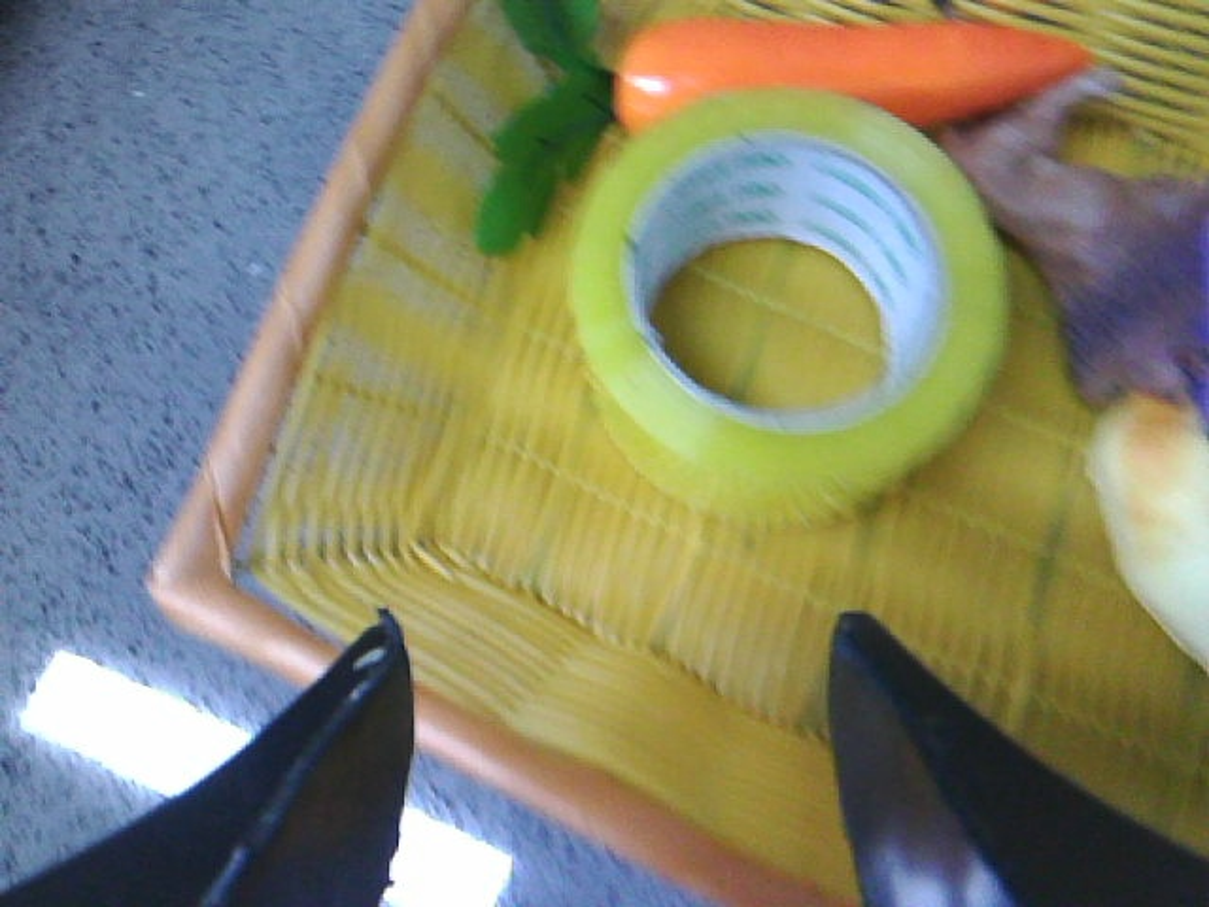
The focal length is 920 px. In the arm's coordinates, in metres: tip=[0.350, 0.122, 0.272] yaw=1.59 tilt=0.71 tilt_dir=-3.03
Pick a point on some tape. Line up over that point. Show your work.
Tape: pixel (813, 169)
Where the gripper would land: (656, 724)
Offset right in the picture ≈ 0.052 m
Offset up in the picture ≈ 0.148 m
Picture right, in the arm's axes = (cos(yaw), sin(yaw)) = (cos(1.59), sin(1.59)) = (-0.019, 1.000)
Picture up, in the arm's axes = (-sin(yaw), cos(yaw)) = (-1.000, -0.019)
Move = offset right × picture right + offset up × picture up = 0.052 × (-0.019, 1.000) + 0.148 × (-1.000, -0.019) = (-0.149, 0.049) m
New position = tip + move = (0.350, 0.122) + (-0.149, 0.049) = (0.201, 0.171) m
Length of the move = √((-0.149)² + 0.049²) = 0.157 m
Already lined up (within 0.02 m)? 0.157 ≥ 0.02, so no
